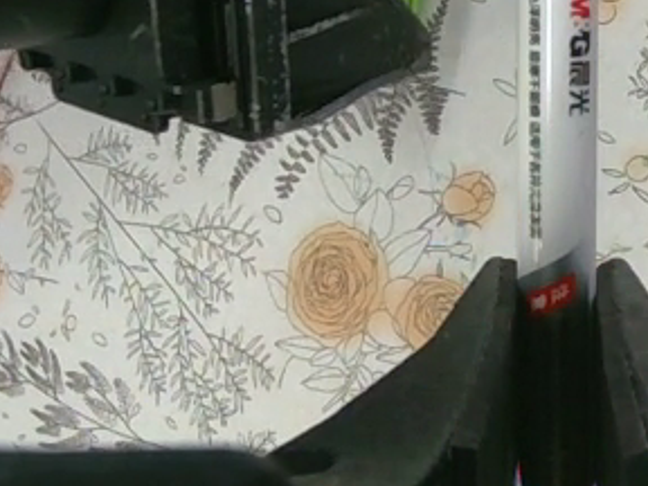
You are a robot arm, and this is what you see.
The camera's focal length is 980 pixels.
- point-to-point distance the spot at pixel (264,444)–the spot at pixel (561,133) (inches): 10.1
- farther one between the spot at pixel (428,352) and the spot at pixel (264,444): spot at pixel (264,444)
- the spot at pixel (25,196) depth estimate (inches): 17.0
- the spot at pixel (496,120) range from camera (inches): 12.2
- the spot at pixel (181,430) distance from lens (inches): 14.7
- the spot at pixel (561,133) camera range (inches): 4.5
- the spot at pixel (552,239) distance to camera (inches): 4.7
